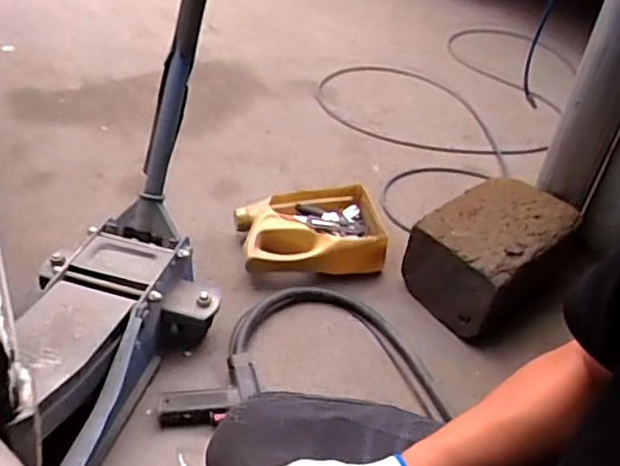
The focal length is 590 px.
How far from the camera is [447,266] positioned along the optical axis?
1086mm

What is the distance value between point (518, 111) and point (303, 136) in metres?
0.70

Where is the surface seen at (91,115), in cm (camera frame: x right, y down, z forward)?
(-63.2, -34.1, 170.9)

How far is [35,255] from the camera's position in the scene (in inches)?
49.45

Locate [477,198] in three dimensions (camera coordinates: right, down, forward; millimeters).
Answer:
(340, -69, 1197)

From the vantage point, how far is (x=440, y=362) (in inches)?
41.68

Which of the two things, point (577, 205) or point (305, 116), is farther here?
point (305, 116)

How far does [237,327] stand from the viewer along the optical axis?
3.459 feet

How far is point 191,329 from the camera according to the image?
1.05 meters

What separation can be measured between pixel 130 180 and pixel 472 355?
874mm

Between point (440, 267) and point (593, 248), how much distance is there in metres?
0.34

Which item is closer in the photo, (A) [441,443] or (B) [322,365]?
(A) [441,443]

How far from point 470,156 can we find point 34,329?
3.883 ft

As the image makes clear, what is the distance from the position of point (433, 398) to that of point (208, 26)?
1.66 metres

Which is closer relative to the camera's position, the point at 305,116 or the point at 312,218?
the point at 312,218

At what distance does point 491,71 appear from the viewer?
2.12 metres

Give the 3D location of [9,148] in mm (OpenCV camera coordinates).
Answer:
(-739, -208, 1448)

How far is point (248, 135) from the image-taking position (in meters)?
1.58

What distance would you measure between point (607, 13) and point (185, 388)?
0.96 m

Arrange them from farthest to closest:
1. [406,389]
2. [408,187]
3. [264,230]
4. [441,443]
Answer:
1. [408,187]
2. [264,230]
3. [406,389]
4. [441,443]

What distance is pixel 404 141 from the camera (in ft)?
5.46

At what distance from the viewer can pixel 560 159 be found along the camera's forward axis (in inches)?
47.05

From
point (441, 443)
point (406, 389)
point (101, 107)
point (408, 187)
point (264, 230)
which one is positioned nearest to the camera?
point (441, 443)
